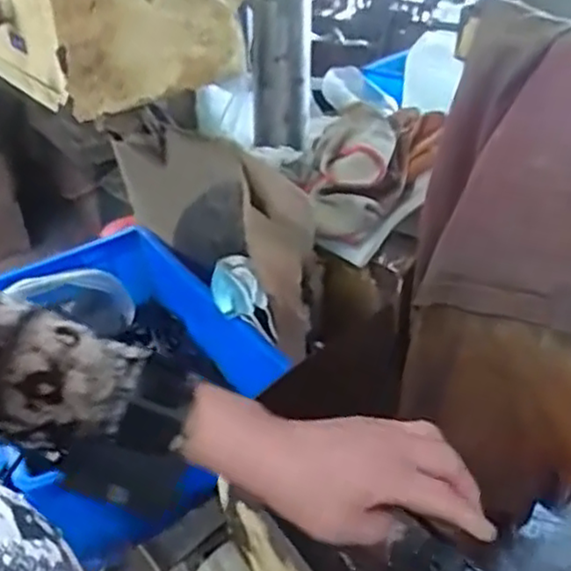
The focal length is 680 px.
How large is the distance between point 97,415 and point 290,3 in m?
0.526

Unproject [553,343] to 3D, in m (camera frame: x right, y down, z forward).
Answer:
(0.200, 0.043, 0.525)

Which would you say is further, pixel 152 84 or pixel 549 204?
pixel 152 84

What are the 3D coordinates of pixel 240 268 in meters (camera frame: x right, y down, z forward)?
(-0.054, -0.020, 0.811)

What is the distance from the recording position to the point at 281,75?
31.42 inches

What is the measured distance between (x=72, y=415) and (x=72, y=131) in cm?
200.7

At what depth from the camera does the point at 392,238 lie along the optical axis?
688 millimetres

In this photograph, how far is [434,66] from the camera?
94.3cm

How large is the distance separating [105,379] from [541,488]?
403 millimetres

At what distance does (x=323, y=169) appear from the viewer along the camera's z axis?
27.44 inches

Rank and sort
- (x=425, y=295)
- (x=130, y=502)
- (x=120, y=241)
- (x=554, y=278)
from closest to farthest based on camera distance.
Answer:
(x=130, y=502)
(x=554, y=278)
(x=425, y=295)
(x=120, y=241)

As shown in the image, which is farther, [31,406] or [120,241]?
[120,241]

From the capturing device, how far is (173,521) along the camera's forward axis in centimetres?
65.0

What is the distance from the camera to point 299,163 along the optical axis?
0.764 metres

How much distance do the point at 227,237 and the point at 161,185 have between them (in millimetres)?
120

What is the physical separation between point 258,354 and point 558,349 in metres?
0.362

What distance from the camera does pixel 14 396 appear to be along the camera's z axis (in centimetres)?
38.2

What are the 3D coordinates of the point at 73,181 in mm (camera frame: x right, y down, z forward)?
(-732, -359, 2316)

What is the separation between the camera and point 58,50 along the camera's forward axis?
1.846 ft

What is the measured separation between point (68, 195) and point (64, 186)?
3.3 cm

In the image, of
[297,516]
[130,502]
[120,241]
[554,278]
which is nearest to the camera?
[130,502]

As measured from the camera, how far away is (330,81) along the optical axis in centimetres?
105.2
